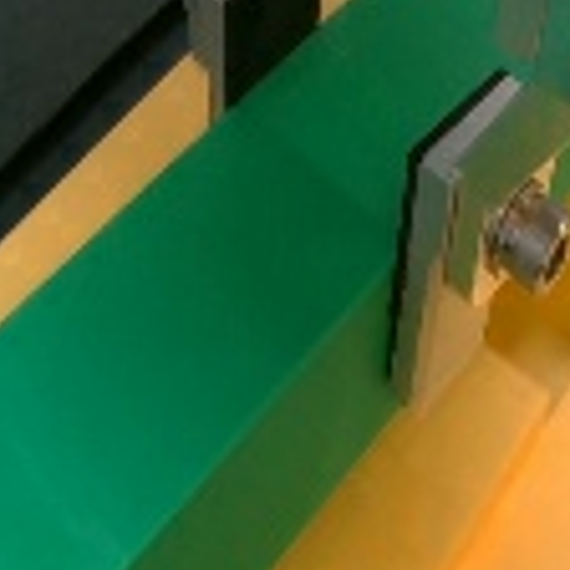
(1) Guess how far point (68, 145) is from the lens. (Unit: centimetres)
Solution: 31.4
(2) What distance separates point (277, 521) from the camera, in centimetres?
Solution: 12.6
(3) the depth at point (124, 404), in centimetres?
Solution: 11.1
(4) Let me know the depth of point (134, 343). (Unit: centimetres)
Solution: 11.6
(5) hey which is further back, point (155, 114) or point (470, 7)
Solution: point (155, 114)
(6) How far into the scene is point (516, 516), counting from the camera, in centimetres?
Solution: 16.9
(7) Tell me how far it is between point (134, 343) and point (124, 404). (Unit: centimetres)
Solution: 0.8
